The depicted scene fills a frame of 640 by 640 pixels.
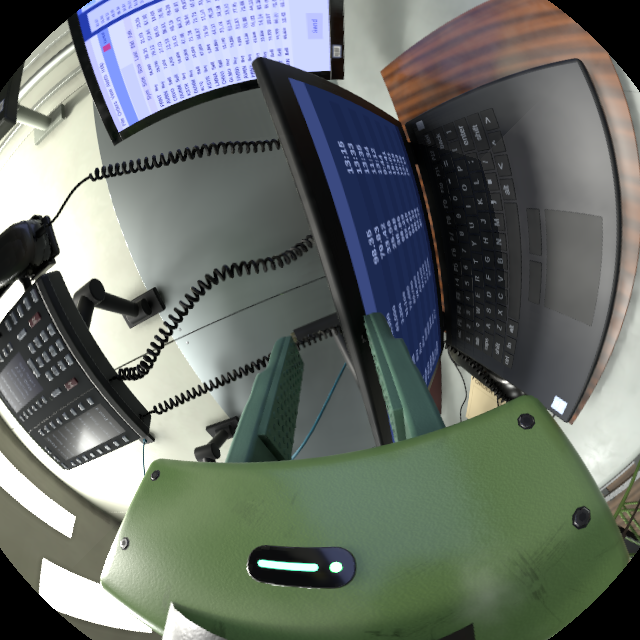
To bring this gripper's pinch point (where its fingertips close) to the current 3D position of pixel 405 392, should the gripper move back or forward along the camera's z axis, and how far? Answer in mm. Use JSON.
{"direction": "back", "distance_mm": 77}

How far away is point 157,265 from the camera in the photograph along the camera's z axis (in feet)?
1.448

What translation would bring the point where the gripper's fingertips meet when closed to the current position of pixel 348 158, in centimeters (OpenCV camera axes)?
(0.9, -10.2, -3.1)

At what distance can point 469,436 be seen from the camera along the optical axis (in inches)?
1.42

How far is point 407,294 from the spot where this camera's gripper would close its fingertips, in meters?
0.081

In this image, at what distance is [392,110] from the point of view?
0.306m

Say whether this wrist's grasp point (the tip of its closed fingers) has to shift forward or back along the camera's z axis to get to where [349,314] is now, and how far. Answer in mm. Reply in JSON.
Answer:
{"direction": "back", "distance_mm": 27}

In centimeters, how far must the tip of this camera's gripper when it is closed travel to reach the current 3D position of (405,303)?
7.4

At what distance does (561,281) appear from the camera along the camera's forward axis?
124 millimetres

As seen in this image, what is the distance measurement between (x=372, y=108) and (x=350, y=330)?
0.195m

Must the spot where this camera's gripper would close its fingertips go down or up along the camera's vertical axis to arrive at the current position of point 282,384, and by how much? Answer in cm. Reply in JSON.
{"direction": "down", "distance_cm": 2.0}

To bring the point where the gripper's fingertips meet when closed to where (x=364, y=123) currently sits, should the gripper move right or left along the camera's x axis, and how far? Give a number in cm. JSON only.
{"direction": "right", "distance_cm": 2.6}

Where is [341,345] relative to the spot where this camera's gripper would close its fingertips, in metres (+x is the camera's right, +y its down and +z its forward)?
(0.038, 0.046, 0.348)

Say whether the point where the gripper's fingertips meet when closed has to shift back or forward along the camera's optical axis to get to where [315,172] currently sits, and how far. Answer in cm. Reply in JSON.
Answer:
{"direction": "back", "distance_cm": 5.1}

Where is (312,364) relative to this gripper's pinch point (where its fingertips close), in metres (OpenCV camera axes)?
(-0.029, 0.119, 0.520)

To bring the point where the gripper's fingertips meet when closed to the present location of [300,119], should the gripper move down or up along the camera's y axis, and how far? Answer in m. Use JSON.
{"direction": "up", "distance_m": 0.104}

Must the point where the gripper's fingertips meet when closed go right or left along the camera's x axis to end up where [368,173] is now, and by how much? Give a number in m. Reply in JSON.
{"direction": "right", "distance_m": 0.025}

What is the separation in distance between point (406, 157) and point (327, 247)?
0.639 feet

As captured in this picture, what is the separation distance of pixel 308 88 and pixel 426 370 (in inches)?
10.96

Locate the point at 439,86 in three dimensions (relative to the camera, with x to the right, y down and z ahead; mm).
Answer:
(133, -260, 146)
